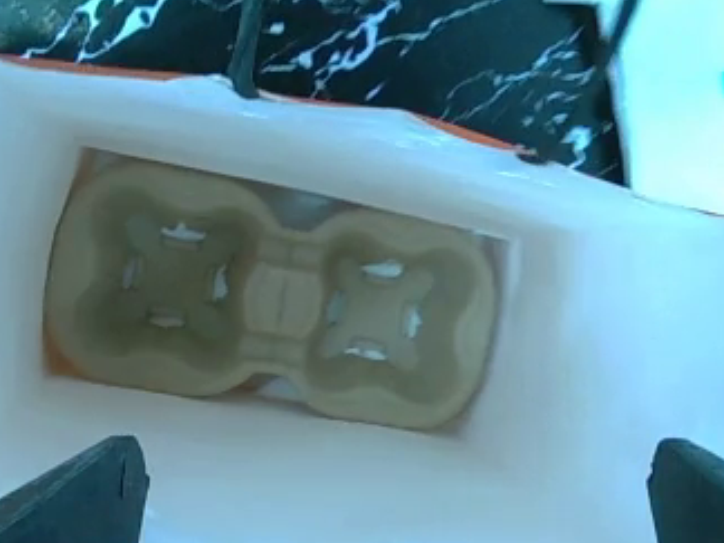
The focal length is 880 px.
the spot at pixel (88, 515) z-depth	5 inches
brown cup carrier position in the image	(267, 291)
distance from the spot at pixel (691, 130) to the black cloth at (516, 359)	Not in this picture
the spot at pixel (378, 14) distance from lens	19 inches
